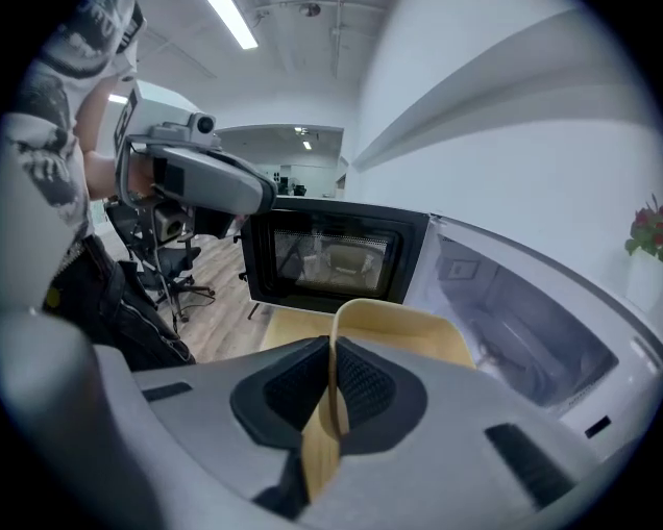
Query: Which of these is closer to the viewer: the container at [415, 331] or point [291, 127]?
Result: the container at [415, 331]
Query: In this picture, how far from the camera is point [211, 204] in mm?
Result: about 80 mm
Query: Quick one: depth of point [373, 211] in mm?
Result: about 248 mm
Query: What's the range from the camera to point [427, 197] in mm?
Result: about 728 mm
